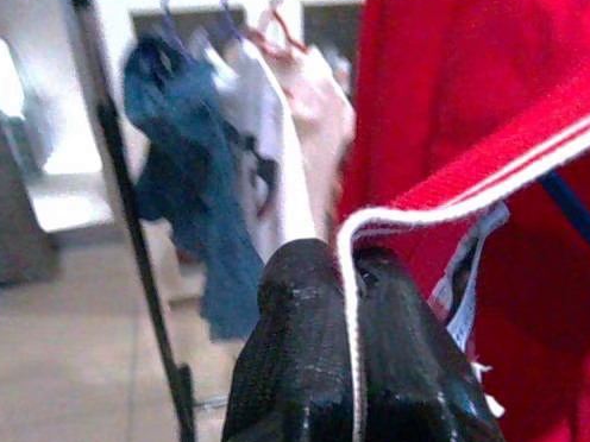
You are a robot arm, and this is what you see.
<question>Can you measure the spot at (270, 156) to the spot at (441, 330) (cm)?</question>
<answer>That's roughly 55.2 centimetres.</answer>
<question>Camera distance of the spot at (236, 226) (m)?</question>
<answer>Maybe 0.656 metres.</answer>
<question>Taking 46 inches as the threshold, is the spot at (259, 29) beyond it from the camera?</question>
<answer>No</answer>
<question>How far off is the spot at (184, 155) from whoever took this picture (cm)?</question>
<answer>Its depth is about 63.2 centimetres.</answer>
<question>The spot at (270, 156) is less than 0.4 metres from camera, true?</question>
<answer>No</answer>
